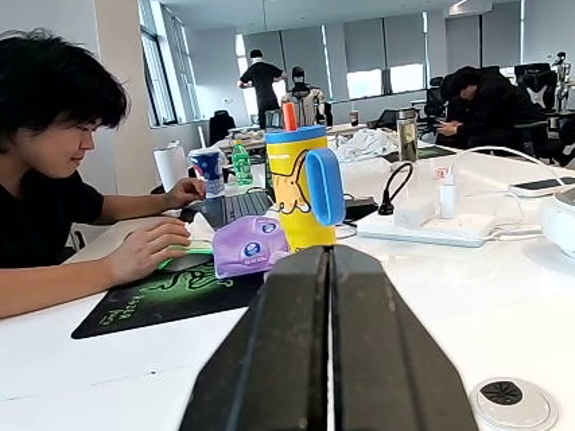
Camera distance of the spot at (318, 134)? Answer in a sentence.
The scene depth at the spot at (318, 134) is 21.1 in.
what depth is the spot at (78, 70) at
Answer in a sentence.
The spot at (78, 70) has a depth from the camera of 30.9 in.
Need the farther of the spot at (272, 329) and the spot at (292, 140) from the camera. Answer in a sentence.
For the spot at (272, 329) versus the spot at (292, 140), the deeper object is the spot at (292, 140).
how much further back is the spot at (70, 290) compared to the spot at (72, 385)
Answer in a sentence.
The difference in camera distance, the spot at (70, 290) minus the spot at (72, 385), is 9.3 in.
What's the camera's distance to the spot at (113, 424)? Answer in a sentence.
The spot at (113, 424) has a depth from the camera of 14.0 in.
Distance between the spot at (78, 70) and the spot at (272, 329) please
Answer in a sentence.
The spot at (78, 70) and the spot at (272, 329) are 33.7 in apart.
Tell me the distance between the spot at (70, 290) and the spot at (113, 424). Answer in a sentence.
Taking depth into account, the spot at (70, 290) and the spot at (113, 424) are 14.3 in apart.
